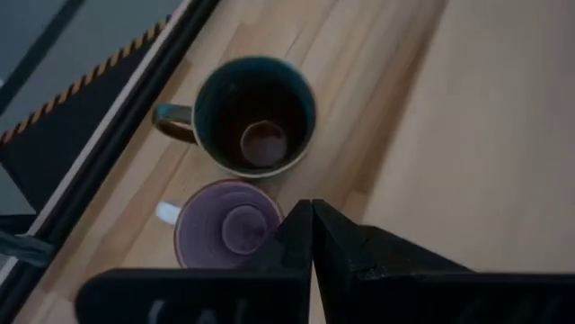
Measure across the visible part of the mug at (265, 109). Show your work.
Physical size ~ 9.7 cm
Endpoints: (204, 148), (307, 84)
Size in the image = sqrt((307 - 204)**2 + (148 - 84)**2) = 121 px
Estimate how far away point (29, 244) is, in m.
0.282
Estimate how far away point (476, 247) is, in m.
0.177
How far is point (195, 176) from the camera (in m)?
0.323
